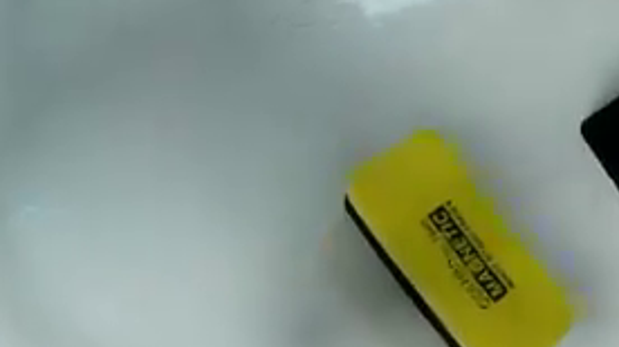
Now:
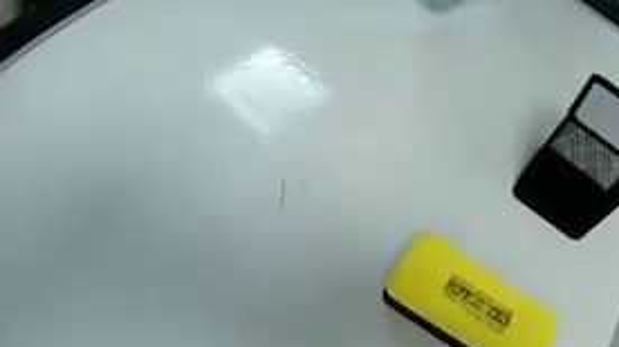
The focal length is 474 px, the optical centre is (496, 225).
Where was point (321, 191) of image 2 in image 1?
[326, 40]
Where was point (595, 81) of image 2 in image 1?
out of view
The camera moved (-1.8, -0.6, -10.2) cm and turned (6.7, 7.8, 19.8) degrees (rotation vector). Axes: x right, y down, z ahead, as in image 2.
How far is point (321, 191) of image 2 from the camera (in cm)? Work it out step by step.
Same point in image 1: (326, 40)
Lens distortion: too large to triangulate
Estimated depth ~ 31.6 cm
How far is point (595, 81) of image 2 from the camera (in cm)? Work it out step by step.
Same point in image 1: out of view, so can't triangulate
Estimated depth ~ 35.0 cm
